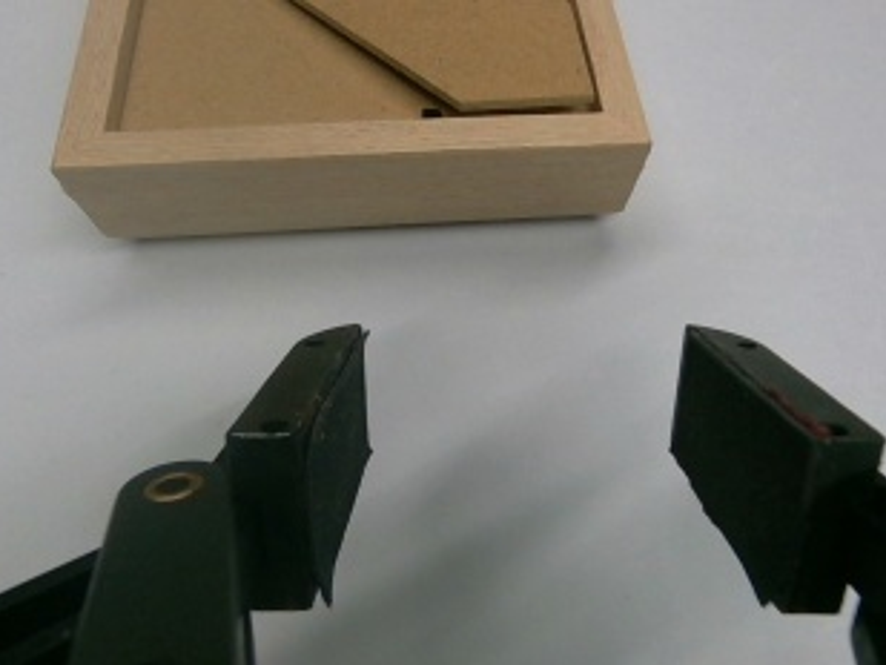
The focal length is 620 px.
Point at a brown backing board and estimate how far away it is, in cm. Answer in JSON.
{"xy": [488, 50], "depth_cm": 13.5}
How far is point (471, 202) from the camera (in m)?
0.140
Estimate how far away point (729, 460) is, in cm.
8.5
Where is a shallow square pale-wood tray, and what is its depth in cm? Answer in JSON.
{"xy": [222, 139], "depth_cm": 12.2}
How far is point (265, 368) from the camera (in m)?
0.135
